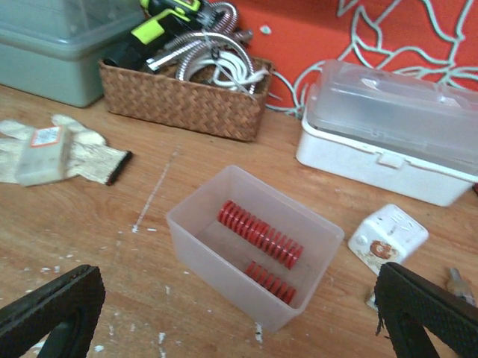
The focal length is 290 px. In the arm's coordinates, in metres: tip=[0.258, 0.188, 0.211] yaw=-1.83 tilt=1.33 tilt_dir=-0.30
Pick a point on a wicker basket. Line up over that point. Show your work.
Wicker basket: pixel (186, 97)
Going straight down, the gripper lands: below the picture
Offset right in the picture ≈ -0.066 m
Offset up in the picture ≈ 0.360 m
Picture right, in the arm's axes = (cos(yaw), sin(yaw)) = (cos(-1.83), sin(-1.83)) = (-0.256, -0.967)
Picture up, in the arm's axes = (-sin(yaw), cos(yaw)) = (0.967, -0.256)
Move = offset right · picture right + offset up · picture up = -0.066 · (-0.256, -0.967) + 0.360 · (0.967, -0.256) = (0.365, -0.028) m
New position = tip + move = (0.258, 0.188) + (0.365, -0.028) = (0.623, 0.160) m
Distance to move = √(0.365² + (-0.028)²) = 0.366 m
Lined up already (within 0.02 m)? 0.366 ≥ 0.02, so no
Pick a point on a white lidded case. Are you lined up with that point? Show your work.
White lidded case: pixel (389, 134)
Going straight down, the gripper lands: below the picture
Offset right in the picture ≈ 0.223 m
Offset up in the picture ≈ 0.292 m
Picture right, in the arm's axes = (cos(yaw), sin(yaw)) = (cos(-1.83), sin(-1.83)) = (-0.256, -0.967)
Picture up, in the arm's axes = (-sin(yaw), cos(yaw)) = (0.967, -0.256)
Move = offset right · picture right + offset up · picture up = 0.223 · (-0.256, -0.967) + 0.292 · (0.967, -0.256) = (0.225, -0.290) m
New position = tip + move = (0.258, 0.188) + (0.225, -0.290) = (0.483, -0.102) m
Distance to move = √(0.225² + (-0.290)²) = 0.367 m
Lined up (within 0.02 m)? 0.367 ≥ 0.02, so no
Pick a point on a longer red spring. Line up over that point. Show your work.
Longer red spring: pixel (260, 234)
Going straight down, the gripper lands: below the picture
Offset right in the picture ≈ 0.048 m
Offset up in the picture ≈ 0.150 m
Picture right, in the arm's axes = (cos(yaw), sin(yaw)) = (cos(-1.83), sin(-1.83)) = (-0.256, -0.967)
Picture up, in the arm's axes = (-sin(yaw), cos(yaw)) = (0.967, -0.256)
Move = offset right · picture right + offset up · picture up = 0.048 · (-0.256, -0.967) + 0.150 · (0.967, -0.256) = (0.133, -0.085) m
New position = tip + move = (0.258, 0.188) + (0.133, -0.085) = (0.391, 0.103) m
Distance to move = √(0.133² + (-0.085)²) = 0.158 m
Lined up already (within 0.02 m)? 0.158 ≥ 0.02, so no
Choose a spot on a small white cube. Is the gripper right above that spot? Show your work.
Small white cube: pixel (389, 238)
Going straight down, the gripper lands: below the picture
Offset right in the picture ≈ 0.185 m
Offset up in the picture ≈ 0.144 m
Picture right, in the arm's axes = (cos(yaw), sin(yaw)) = (cos(-1.83), sin(-1.83)) = (-0.256, -0.967)
Picture up, in the arm's axes = (-sin(yaw), cos(yaw)) = (0.967, -0.256)
Move = offset right · picture right + offset up · picture up = 0.185 · (-0.256, -0.967) + 0.144 · (0.967, -0.256) = (0.092, -0.216) m
New position = tip + move = (0.258, 0.188) + (0.092, -0.216) = (0.350, -0.028) m
Distance to move = √(0.092² + (-0.216)²) = 0.235 m
Lined up (within 0.02 m)? 0.235 ≥ 0.02, so no
